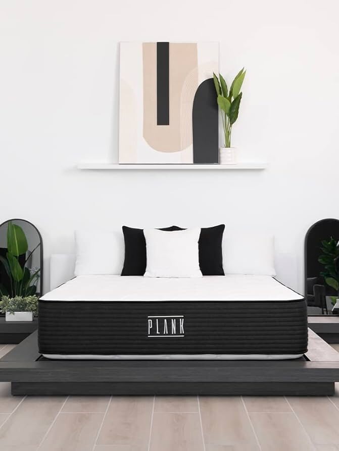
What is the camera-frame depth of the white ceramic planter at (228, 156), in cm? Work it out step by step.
Edge pixels: (228, 147), (228, 164)
Real size parallel to the image plane: about 13.9 cm
Size in the image = 164 - 147 = 17 px
Focal length: about 580 px
Depth = focal length * real size / size in the image = 580 * 13.9 / 17 = 474.2 cm
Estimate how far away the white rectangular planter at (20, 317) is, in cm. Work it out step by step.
Edge pixels: (5, 316), (33, 316)
Real size parallel to the image plane: about 21.0 cm
Size in the image = 33 - 5 = 28 px
Depth = focal length * real size / size in the image = 580 * 21.0 / 28 = 435.0 cm
